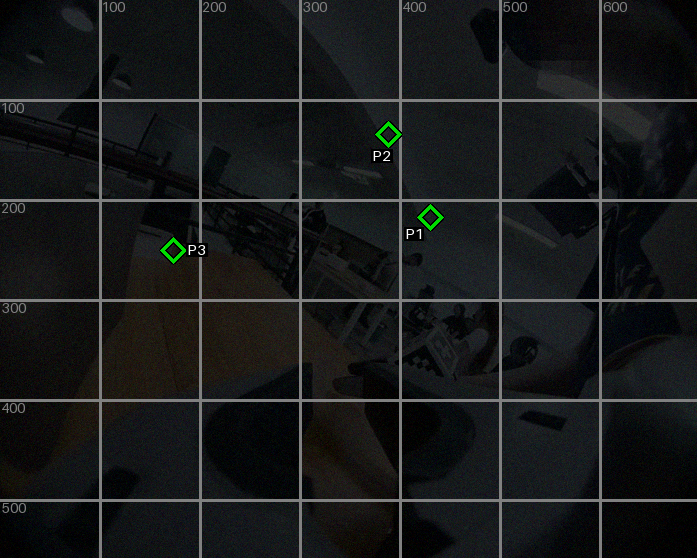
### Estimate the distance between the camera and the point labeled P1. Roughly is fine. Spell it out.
Twelve feet

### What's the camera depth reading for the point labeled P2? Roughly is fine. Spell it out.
Five feet

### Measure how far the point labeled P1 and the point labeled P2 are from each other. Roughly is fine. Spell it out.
Eight feet

